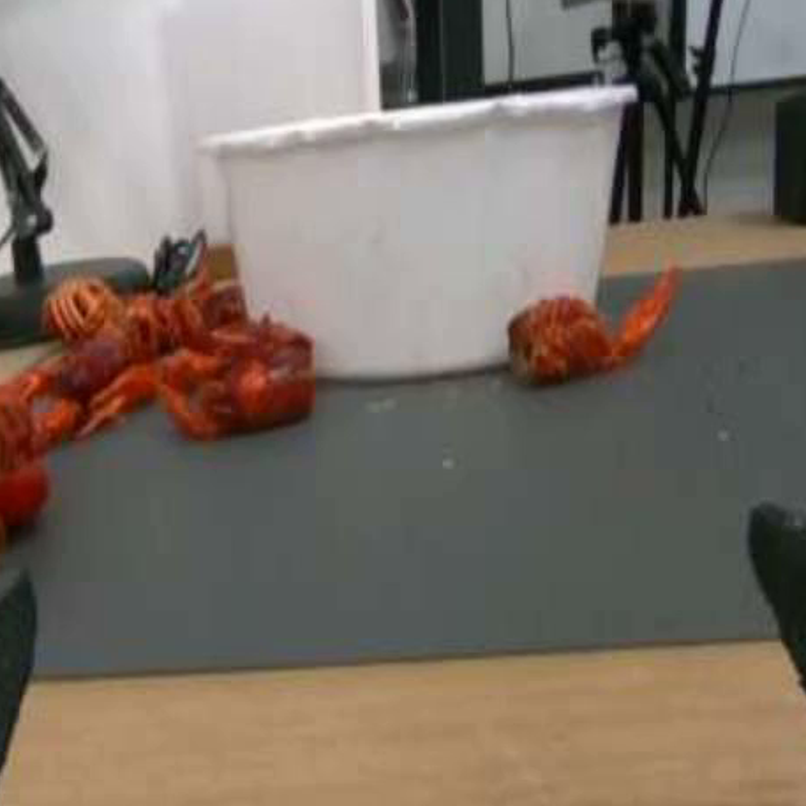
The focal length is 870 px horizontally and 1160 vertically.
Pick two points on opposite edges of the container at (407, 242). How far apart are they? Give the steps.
Physical size ~ 17.8 cm
Opposite edges: (239, 263), (605, 219)
Apparent size = sqrt((605 - 239)**2 + (263 - 219)**2) = 369 px
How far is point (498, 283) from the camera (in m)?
0.389
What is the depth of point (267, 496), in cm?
31.0
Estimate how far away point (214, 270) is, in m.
0.734
